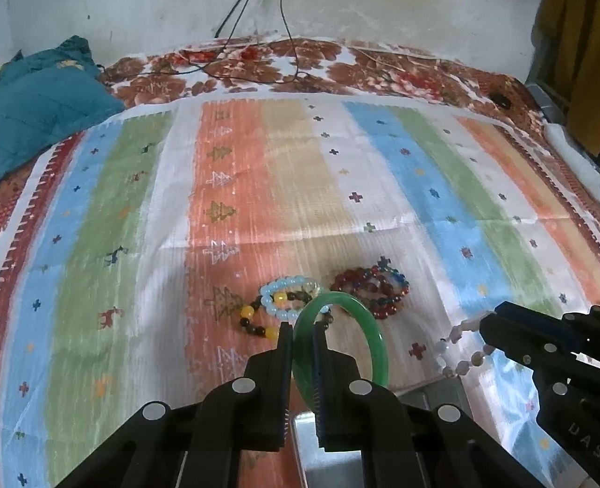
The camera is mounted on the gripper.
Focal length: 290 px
### Which is farther from the spot the photo was taken from, the point at x=535, y=154 or the point at x=309, y=249?
The point at x=535, y=154

### So which is further, the point at x=492, y=260 or the point at x=222, y=290?
The point at x=492, y=260

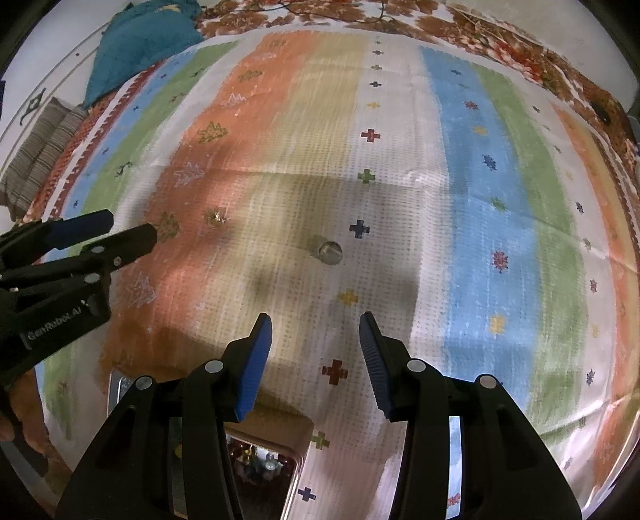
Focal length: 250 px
### Which is farther from the spot the photo was taken from, the point at x=463, y=341 or the point at x=285, y=127?
The point at x=285, y=127

### So which is further, the point at x=403, y=305 or the point at x=204, y=197?
The point at x=204, y=197

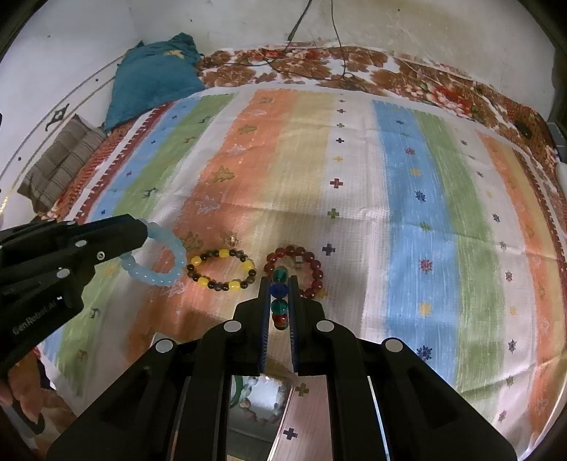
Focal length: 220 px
### Which is farther from the spot the photo was taken from, the point at x=119, y=280 or the point at x=433, y=332?
The point at x=119, y=280

### So which is further, the point at x=396, y=79 or the point at x=103, y=312?
The point at x=396, y=79

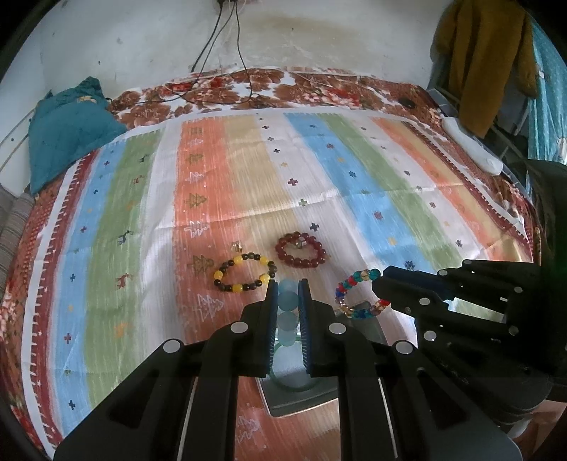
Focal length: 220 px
### Which is farther from the spot the photo was taken from, the point at x=205, y=267 or the point at x=426, y=134?
The point at x=426, y=134

### So which is further, the point at x=431, y=156 or the point at x=297, y=85?
The point at x=297, y=85

